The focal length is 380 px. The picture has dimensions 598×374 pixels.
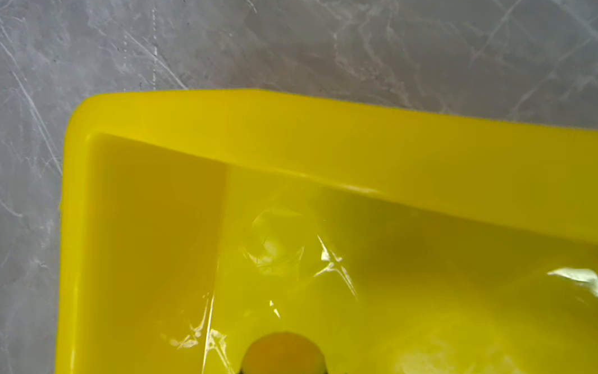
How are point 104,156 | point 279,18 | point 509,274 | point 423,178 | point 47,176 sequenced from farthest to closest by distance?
point 47,176 > point 279,18 > point 509,274 > point 104,156 > point 423,178

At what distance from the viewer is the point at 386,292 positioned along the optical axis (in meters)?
0.142

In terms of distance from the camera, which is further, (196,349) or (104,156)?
(196,349)

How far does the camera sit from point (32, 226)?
227 millimetres

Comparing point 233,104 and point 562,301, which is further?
point 562,301

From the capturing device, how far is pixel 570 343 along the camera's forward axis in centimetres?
12.1

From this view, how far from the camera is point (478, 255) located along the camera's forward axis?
0.129 meters

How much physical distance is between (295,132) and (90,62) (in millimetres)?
175

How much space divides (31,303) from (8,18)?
0.165m

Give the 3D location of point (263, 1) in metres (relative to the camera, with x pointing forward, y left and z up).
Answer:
(0.159, 0.015, 0.073)

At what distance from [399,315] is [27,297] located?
228 mm

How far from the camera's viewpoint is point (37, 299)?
22.9 cm

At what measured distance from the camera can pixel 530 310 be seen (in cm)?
12.4

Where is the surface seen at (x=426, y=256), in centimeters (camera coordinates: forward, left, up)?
(13.6, -4.5, -2.3)

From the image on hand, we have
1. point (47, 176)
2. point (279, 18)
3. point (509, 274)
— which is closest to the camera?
point (509, 274)

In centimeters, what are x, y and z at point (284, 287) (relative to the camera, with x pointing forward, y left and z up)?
(15.7, 0.6, -3.9)

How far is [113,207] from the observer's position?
0.108 metres

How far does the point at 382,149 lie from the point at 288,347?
4.5cm

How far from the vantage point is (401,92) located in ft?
0.460

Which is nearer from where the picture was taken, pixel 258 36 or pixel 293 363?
pixel 293 363

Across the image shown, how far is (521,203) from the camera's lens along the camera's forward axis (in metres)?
0.063

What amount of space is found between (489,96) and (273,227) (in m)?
0.092

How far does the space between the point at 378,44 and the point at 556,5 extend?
0.055 meters
